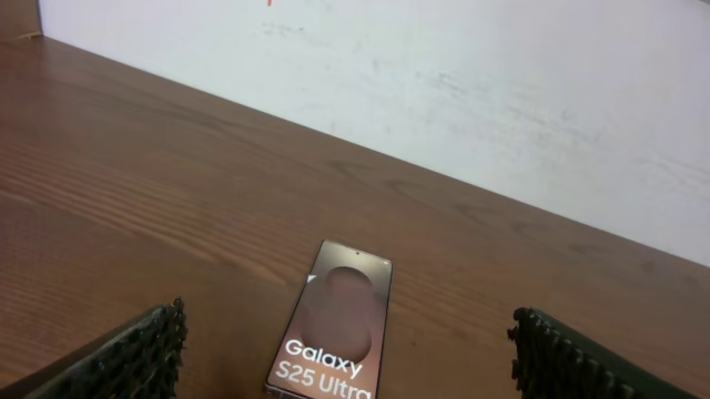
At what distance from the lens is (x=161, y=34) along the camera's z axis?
0.56 m

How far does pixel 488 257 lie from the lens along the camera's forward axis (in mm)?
457

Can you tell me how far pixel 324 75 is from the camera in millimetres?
567

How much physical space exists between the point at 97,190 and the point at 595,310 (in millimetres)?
561

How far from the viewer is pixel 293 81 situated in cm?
57.6

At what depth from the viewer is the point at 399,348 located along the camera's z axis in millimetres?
300

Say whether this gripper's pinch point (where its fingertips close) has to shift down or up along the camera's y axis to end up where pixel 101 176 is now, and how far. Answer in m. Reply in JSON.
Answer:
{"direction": "up", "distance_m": 0.057}

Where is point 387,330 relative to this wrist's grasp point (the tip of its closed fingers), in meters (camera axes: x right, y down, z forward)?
(0.027, 0.079, 0.216)

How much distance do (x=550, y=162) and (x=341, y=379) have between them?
1.726ft

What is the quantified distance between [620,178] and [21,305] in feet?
2.54

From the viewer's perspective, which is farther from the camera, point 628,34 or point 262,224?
point 628,34

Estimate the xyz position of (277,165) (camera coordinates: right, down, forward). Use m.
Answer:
(-0.106, -0.046, 0.476)

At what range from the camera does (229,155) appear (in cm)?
45.9

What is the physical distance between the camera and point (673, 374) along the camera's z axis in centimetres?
38.4

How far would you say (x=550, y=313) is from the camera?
0.40 m

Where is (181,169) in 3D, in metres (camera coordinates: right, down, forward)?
(-0.199, -0.035, 0.405)

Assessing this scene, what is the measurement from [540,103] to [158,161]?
544mm

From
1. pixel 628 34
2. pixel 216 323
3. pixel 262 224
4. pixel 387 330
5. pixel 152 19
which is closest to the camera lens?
pixel 216 323

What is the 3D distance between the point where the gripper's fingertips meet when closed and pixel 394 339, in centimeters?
22.9

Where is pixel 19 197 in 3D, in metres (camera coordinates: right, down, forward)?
(-0.284, -0.002, 0.299)

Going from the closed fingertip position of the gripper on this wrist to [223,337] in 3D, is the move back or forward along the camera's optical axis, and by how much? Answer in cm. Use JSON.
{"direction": "forward", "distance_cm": 16.2}

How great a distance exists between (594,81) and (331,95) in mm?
400

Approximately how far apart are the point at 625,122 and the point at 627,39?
0.13 m

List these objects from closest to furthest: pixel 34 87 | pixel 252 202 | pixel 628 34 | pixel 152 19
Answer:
pixel 252 202, pixel 34 87, pixel 628 34, pixel 152 19

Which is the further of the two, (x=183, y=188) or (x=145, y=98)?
(x=145, y=98)

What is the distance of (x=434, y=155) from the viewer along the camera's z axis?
24.36 inches

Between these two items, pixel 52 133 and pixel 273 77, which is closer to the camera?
pixel 52 133
